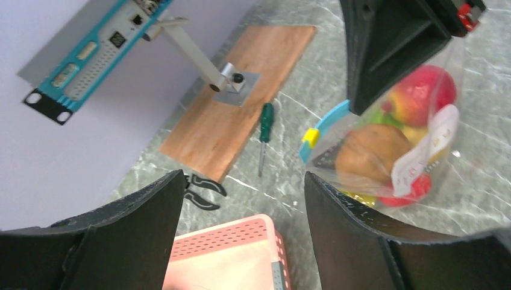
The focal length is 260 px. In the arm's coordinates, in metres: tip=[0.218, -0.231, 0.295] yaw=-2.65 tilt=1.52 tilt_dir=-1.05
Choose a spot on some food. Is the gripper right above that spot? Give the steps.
Food: pixel (428, 84)
Spot straight below the gripper: (334, 268)
Error right in the picture ≈ 0.153 m
Error up in the picture ≈ 0.147 m
Picture right, in the arm's axes = (cos(yaw), sin(yaw)) = (cos(-2.65), sin(-2.65)) = (-0.882, -0.472)
Picture up, in the arm's axes = (-sin(yaw), cos(yaw)) = (0.472, -0.882)
Move = error right * picture right + error up * picture up = 0.153 * (-0.882, -0.472) + 0.147 * (0.472, -0.882) = (-0.066, -0.202) m
Target = tip + move = (0.218, -0.231) + (-0.066, -0.202) = (0.152, -0.433) m
Length of the move = sqrt((-0.066)^2 + (-0.202)^2) = 0.213 m
Lined up (within 0.02 m)? 0.213 >= 0.02, so no
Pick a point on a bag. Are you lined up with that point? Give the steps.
Bag: pixel (378, 155)
Spot straight below the gripper: (334, 268)
Error right in the picture ≈ 0.085 m
Error up in the picture ≈ 0.083 m
Picture right, in the arm's axes = (cos(yaw), sin(yaw)) = (cos(-2.65), sin(-2.65)) = (-0.882, -0.472)
Picture up, in the arm's axes = (-sin(yaw), cos(yaw)) = (0.472, -0.882)
Move = error right * picture right + error up * picture up = 0.085 * (-0.882, -0.472) + 0.083 * (0.472, -0.882) = (-0.036, -0.113) m
Target = tip + move = (0.218, -0.231) + (-0.036, -0.113) = (0.182, -0.344) m
Length of the move = sqrt((-0.036)^2 + (-0.113)^2) = 0.119 m
Lined up (within 0.02 m)? 0.119 >= 0.02, so no
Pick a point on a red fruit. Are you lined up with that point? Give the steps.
Red fruit: pixel (421, 185)
Spot straight below the gripper: (334, 268)
Error right in the picture ≈ 0.124 m
Error up in the picture ≈ 0.065 m
Picture right, in the arm's axes = (cos(yaw), sin(yaw)) = (cos(-2.65), sin(-2.65)) = (-0.882, -0.472)
Picture up, in the arm's axes = (-sin(yaw), cos(yaw)) = (0.472, -0.882)
Move = error right * picture right + error up * picture up = 0.124 * (-0.882, -0.472) + 0.065 * (0.472, -0.882) = (-0.079, -0.116) m
Target = tip + move = (0.218, -0.231) + (-0.079, -0.116) = (0.139, -0.347) m
Length of the move = sqrt((-0.079)^2 + (-0.116)^2) = 0.140 m
Lined up (within 0.02 m)? 0.140 >= 0.02, so no
